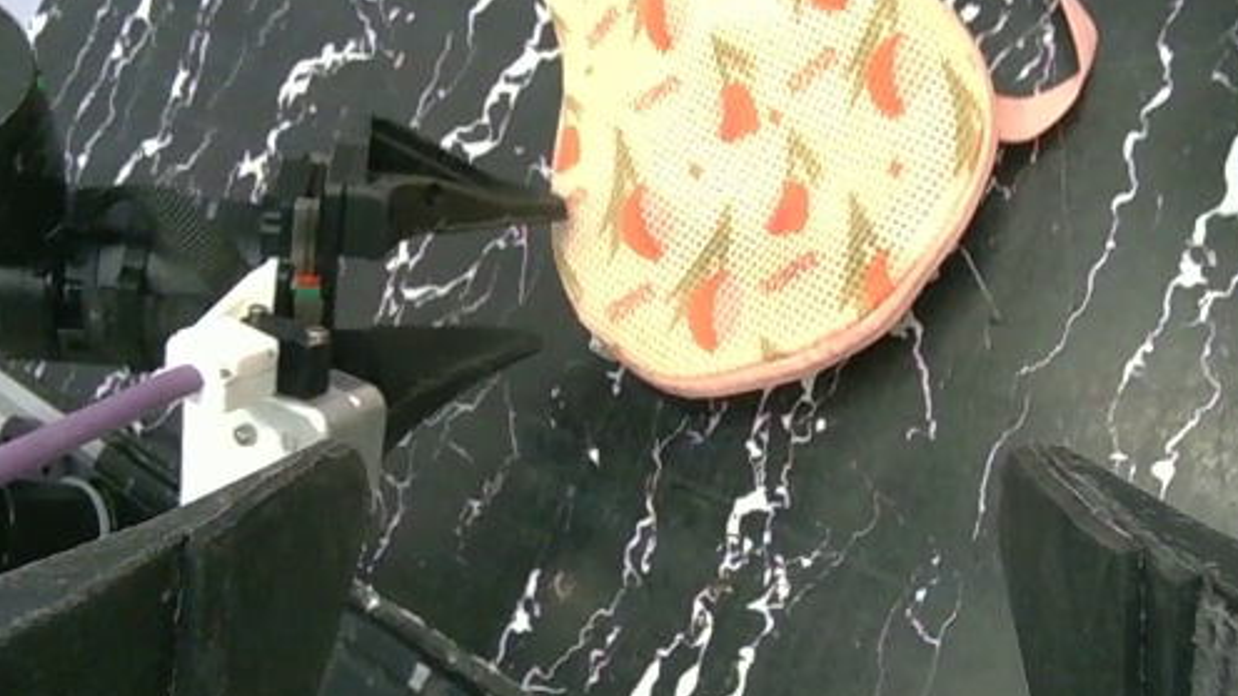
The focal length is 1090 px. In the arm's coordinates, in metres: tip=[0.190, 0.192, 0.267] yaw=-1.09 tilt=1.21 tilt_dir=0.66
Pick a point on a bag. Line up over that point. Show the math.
Bag: at (757, 130)
Where the gripper would land: (1009, 582)
Error right in the image ≈ -0.070 m
Error up in the image ≈ 0.162 m
Image right, in the arm's axes = (cos(yaw), sin(yaw)) = (cos(-1.09), sin(-1.09)) = (0.462, -0.887)
Image up, in the arm's axes = (-sin(yaw), cos(yaw)) = (0.887, 0.462)
Move = error right × image right + error up × image up = -0.070 × (0.462, -0.887) + 0.162 × (0.887, 0.462) = (0.111, 0.137) m
Goal = tip + move = (0.190, 0.192) + (0.111, 0.137) = (0.301, 0.329) m
Distance to move = √(0.111² + 0.137²) = 0.176 m
Lined up before the move (within 0.02 m)? 0.176 ≥ 0.02, so no
